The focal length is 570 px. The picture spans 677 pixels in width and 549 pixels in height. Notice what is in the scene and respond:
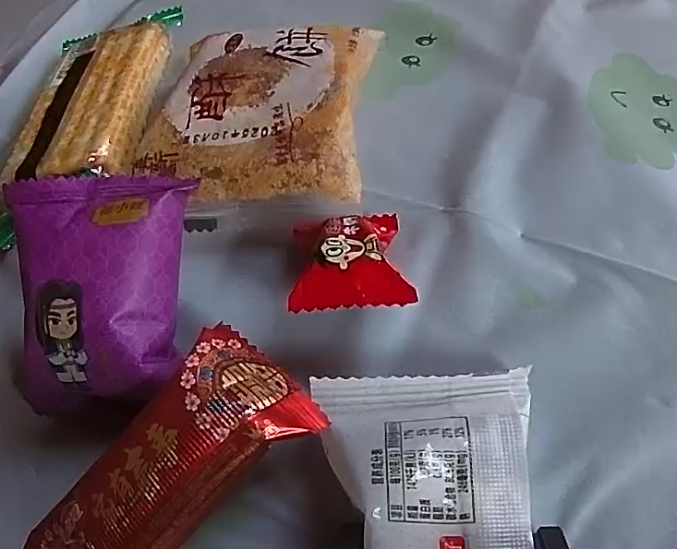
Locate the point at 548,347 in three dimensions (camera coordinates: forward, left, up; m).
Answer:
(0.133, -0.052, -0.017)

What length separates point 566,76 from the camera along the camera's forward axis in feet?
0.626

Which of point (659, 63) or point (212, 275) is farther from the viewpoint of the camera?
point (659, 63)

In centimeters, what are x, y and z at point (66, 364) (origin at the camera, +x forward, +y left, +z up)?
(12.1, 6.4, -1.7)

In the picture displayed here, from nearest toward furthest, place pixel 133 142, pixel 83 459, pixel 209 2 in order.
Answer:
1. pixel 83 459
2. pixel 133 142
3. pixel 209 2

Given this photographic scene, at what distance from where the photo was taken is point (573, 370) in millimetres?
129

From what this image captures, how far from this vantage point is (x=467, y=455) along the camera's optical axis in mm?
111

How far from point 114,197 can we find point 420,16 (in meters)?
0.154

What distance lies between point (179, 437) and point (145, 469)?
0.011 meters

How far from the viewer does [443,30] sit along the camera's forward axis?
8.38 inches

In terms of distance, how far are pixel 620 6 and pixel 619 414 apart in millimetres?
195

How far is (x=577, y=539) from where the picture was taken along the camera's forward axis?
0.347 feet

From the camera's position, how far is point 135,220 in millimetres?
123

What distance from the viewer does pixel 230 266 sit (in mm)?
160

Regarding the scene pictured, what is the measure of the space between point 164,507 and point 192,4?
23.5cm

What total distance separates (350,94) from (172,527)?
0.128m

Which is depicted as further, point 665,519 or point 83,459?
point 83,459

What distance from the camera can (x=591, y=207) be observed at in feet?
0.512

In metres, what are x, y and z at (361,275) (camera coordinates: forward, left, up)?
(0.131, -0.005, 0.000)

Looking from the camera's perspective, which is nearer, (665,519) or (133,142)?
(665,519)

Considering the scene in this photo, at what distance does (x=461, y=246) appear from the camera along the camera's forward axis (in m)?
0.153

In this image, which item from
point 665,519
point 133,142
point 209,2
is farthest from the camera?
point 209,2

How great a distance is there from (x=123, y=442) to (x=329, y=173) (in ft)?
0.287
